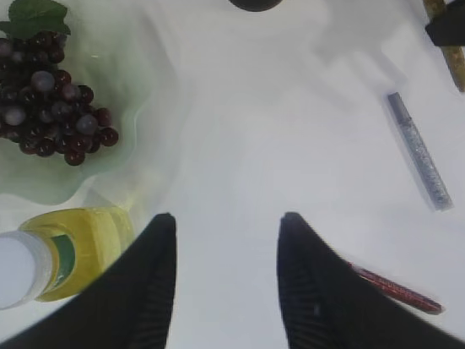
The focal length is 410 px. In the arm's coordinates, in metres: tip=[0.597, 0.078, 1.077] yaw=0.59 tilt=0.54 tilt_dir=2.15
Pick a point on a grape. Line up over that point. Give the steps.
Grape: at (13, 116)
Where the gripper would land: (220, 214)
Offset right in the image ≈ -0.181 m
Offset up in the image ≈ 0.085 m
Image right, in the arm's axes = (cos(yaw), sin(yaw)) = (cos(0.59), sin(0.59)) = (0.831, 0.556)
Image up, in the arm's axes = (-sin(yaw), cos(yaw)) = (-0.556, 0.831)
Move = offset right · image right + offset up · image up = -0.181 · (0.831, 0.556) + 0.085 · (-0.556, 0.831) = (-0.198, -0.030) m
Target = tip + move = (0.597, 0.078) + (-0.198, -0.030) = (0.399, 0.048) m
Distance to move = √((-0.198)² + (-0.030)²) = 0.200 m
Lined up before moving (within 0.02 m)? 0.200 ≥ 0.02, so no
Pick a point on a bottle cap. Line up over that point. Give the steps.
Bottle cap: at (10, 268)
Where the gripper would land: (220, 214)
Offset right in the image ≈ -0.113 m
Offset up in the image ≈ -0.023 m
Image right, in the arm's axes = (cos(yaw), sin(yaw)) = (cos(0.59), sin(0.59)) = (0.831, 0.556)
Image up, in the arm's axes = (-sin(yaw), cos(yaw)) = (-0.556, 0.831)
Move = offset right · image right + offset up · image up = -0.113 · (0.831, 0.556) + (-0.023) · (-0.556, 0.831) = (-0.081, -0.082) m
Target = tip + move = (0.597, 0.078) + (-0.081, -0.082) = (0.516, -0.004) m
Distance to move = √((-0.081)² + (-0.082)²) = 0.115 m
Lined up before moving (within 0.02 m)? 0.115 ≥ 0.02, so no
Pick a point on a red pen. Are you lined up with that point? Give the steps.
Red pen: at (403, 294)
Where the gripper would land: (220, 214)
Offset right in the image ≈ 0.179 m
Offset up in the image ≈ -0.074 m
Image right, in the arm's axes = (cos(yaw), sin(yaw)) = (cos(0.59), sin(0.59)) = (0.831, 0.556)
Image up, in the arm's axes = (-sin(yaw), cos(yaw)) = (-0.556, 0.831)
Move = offset right · image right + offset up · image up = 0.179 · (0.831, 0.556) + (-0.074) · (-0.556, 0.831) = (0.190, 0.038) m
Target = tip + move = (0.597, 0.078) + (0.190, 0.038) = (0.787, 0.116) m
Distance to move = √(0.190² + 0.038²) = 0.194 m
Lined up (within 0.02 m)? 0.194 ≥ 0.02, so no
